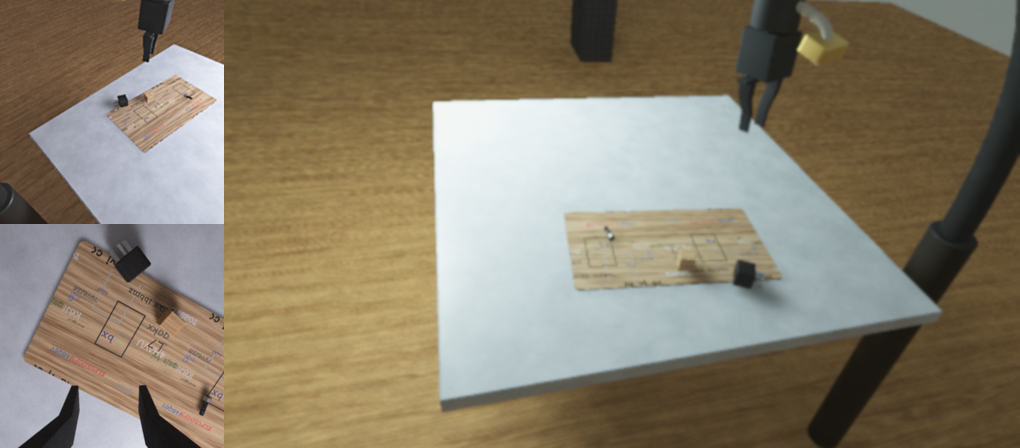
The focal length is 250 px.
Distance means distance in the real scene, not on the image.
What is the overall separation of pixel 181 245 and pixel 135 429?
0.970 ft

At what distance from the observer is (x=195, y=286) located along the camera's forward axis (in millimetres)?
371

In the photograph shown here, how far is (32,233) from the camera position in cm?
35.0

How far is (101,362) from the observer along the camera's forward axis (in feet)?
1.28

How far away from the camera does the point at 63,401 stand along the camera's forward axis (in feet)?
1.33

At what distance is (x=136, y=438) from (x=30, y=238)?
0.35 meters

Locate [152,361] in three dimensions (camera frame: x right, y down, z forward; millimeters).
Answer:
(63, 39, 391)

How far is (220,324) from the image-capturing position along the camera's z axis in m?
0.38

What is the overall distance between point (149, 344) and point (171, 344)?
0.03 m

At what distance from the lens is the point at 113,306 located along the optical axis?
14.62 inches

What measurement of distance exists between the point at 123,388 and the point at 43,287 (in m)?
0.20

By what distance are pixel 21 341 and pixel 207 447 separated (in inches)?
13.76

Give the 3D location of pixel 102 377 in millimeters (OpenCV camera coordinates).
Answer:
(-15, 65, 394)

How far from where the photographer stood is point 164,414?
0.41 m

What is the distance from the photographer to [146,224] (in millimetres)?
352

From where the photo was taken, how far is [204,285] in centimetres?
37.1

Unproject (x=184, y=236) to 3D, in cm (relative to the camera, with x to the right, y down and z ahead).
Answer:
(10.1, -14.0, 35.6)
